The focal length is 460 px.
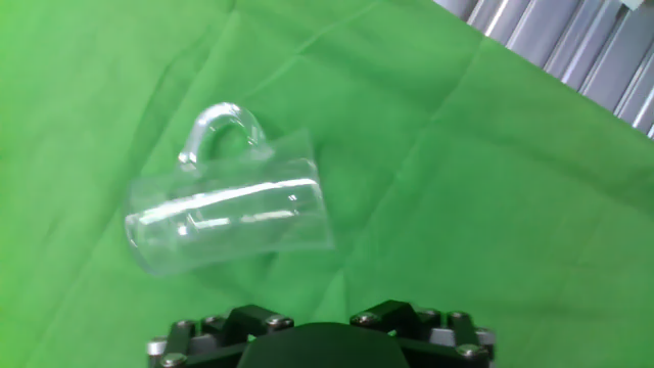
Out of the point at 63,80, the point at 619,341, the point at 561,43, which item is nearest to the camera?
the point at 63,80

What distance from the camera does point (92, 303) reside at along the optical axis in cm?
35.9

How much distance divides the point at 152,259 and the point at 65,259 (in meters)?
0.065

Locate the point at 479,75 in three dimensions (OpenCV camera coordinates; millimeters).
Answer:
(122, -85, 376)

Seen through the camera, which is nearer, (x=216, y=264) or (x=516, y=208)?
(x=216, y=264)

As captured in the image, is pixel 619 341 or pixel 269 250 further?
pixel 619 341

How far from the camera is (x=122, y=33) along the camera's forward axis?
0.338 m

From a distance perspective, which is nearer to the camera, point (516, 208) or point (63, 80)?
point (63, 80)

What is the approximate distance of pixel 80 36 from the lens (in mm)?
335

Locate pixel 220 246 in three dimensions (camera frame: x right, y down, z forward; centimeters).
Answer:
(-8.5, 5.2, 36.0)

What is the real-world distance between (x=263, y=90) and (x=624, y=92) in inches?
12.32

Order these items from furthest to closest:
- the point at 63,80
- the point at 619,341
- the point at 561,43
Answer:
the point at 619,341
the point at 561,43
the point at 63,80

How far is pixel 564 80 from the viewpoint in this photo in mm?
395

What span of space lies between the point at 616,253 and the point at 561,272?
5.4cm

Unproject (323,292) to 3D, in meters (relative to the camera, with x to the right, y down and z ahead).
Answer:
(-0.005, 0.093, 0.382)

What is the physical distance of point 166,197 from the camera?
1.148 feet

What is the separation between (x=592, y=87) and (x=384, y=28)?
191 millimetres

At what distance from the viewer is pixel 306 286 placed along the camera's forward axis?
380 millimetres

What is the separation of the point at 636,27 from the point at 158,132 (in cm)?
41.0

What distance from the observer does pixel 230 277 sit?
0.371 metres

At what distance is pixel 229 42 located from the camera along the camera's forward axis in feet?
1.147

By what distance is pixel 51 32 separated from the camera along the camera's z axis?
331 millimetres

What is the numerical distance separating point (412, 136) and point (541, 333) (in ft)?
0.691
